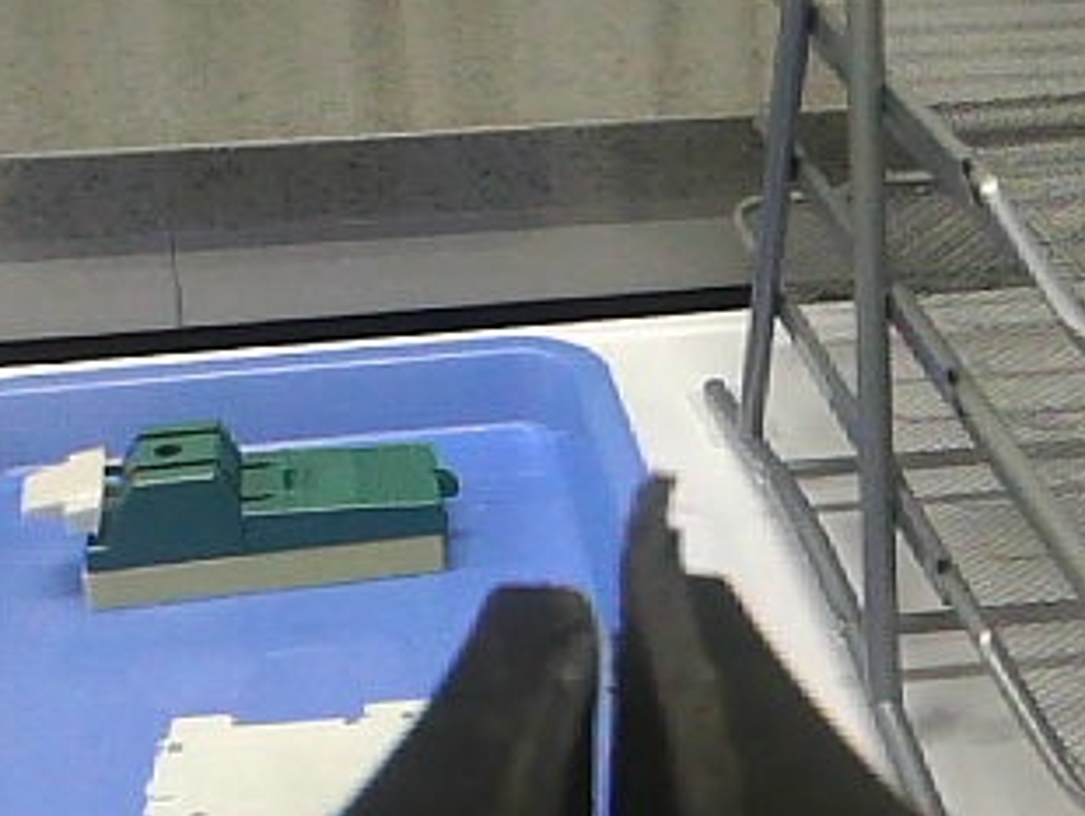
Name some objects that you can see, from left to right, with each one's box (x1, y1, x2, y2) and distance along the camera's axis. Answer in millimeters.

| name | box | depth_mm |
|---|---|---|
| white plastic part | [21, 448, 108, 536] | 568 |
| dark green plastic part | [88, 420, 458, 571] | 560 |

